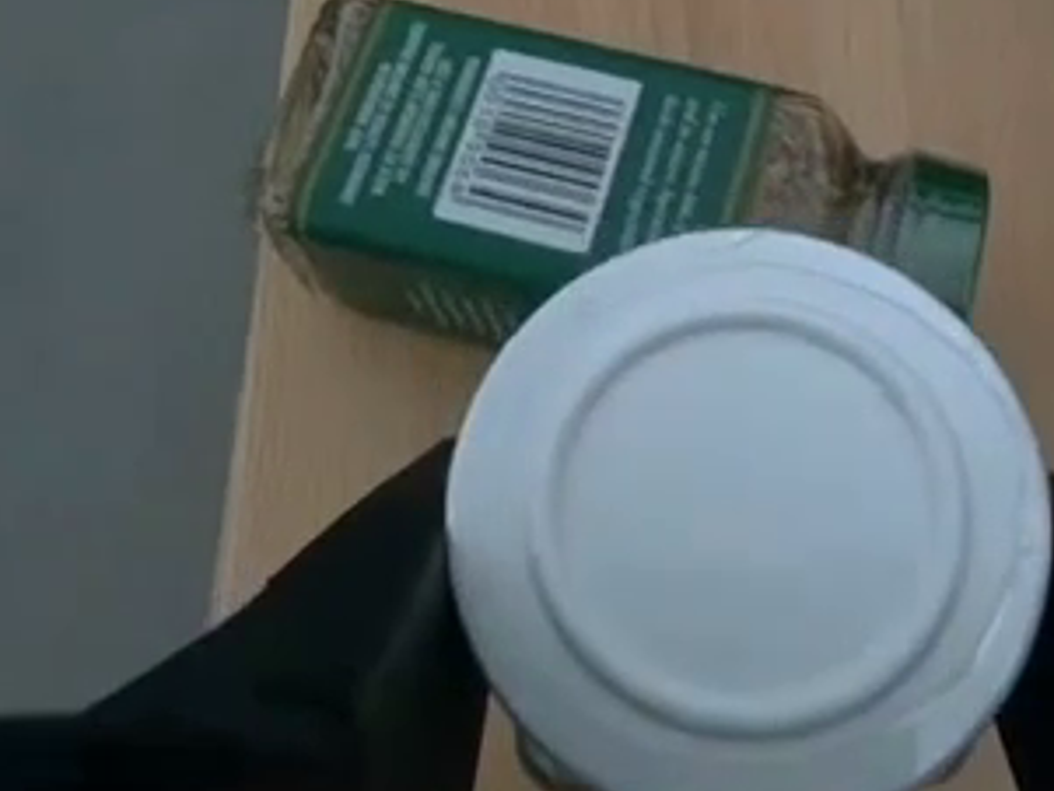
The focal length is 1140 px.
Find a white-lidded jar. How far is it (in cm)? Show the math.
Location: (751, 488)
Endpoints: (449, 532), (1048, 532)
Span in the image = 1048 - 449 = 599 px
Actual span ≈ 4.3 cm
Distance from the camera = focal length · actual span / span in the image = 1140 · 4.3 / 599 = 8.2 cm
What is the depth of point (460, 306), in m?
0.174
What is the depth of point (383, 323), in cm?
19.9
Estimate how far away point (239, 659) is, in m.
0.066
